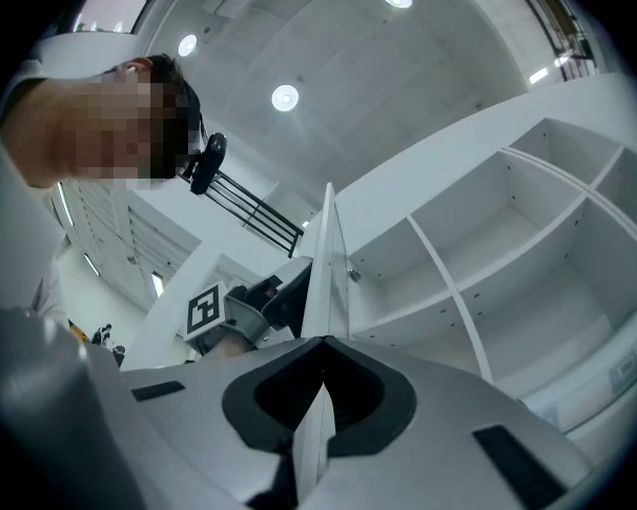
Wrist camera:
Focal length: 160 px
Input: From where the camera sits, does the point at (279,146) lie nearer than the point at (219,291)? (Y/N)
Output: N
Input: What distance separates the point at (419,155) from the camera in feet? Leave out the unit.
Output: 3.6
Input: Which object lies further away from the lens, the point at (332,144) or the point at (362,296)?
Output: point at (332,144)
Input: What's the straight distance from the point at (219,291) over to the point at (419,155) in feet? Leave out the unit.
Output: 5.3
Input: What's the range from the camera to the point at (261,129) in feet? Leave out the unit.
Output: 10.7
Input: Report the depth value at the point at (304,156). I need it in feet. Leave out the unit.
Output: 12.4
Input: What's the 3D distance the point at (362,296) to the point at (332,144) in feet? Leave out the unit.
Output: 13.9
